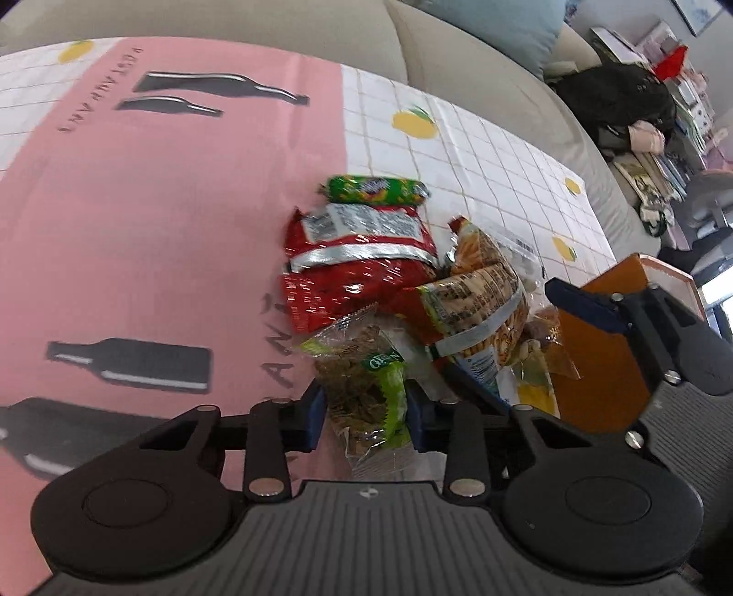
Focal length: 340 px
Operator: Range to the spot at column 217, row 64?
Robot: It's roughly 271 millimetres from the lens.
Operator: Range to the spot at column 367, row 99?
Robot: It's roughly 337 millimetres from the lens.
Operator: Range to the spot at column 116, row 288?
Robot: It's roughly 156 millimetres from the lens.
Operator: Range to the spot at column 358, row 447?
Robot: It's roughly 147 millimetres from the lens.
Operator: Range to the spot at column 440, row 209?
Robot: It's roughly 295 millimetres from the lens.
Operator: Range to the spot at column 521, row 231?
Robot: It's roughly 341 millimetres from the lens.
